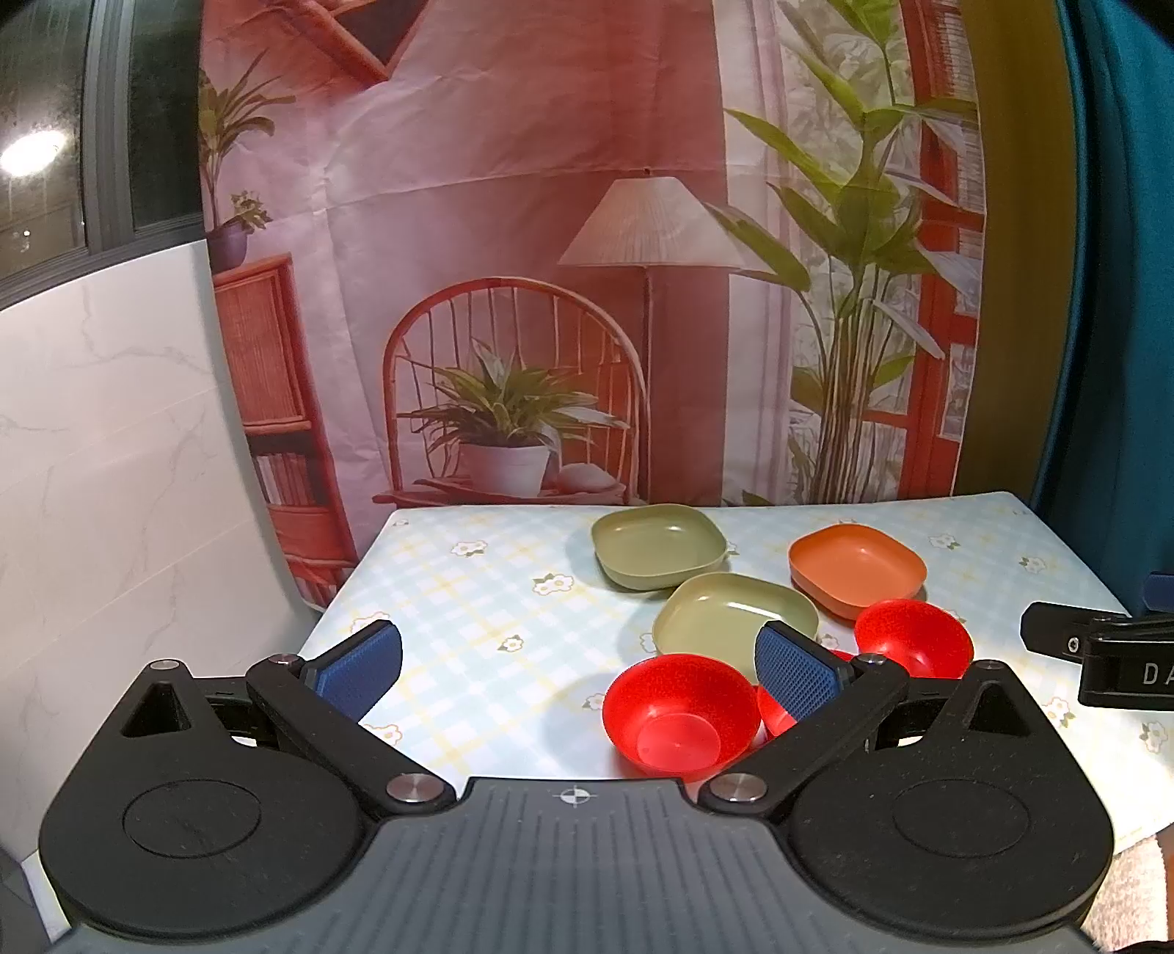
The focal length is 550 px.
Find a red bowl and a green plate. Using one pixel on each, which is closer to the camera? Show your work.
Red bowl: pixel (679, 713), depth ≈ 41.9 cm
Green plate: pixel (650, 548), depth ≈ 64.5 cm
Comparison: 41.9 < 64.5
Answer: red bowl
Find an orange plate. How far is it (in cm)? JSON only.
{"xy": [850, 568], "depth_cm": 56.7}
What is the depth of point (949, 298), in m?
0.606
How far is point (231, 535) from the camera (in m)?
1.021
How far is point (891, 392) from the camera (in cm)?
68.7
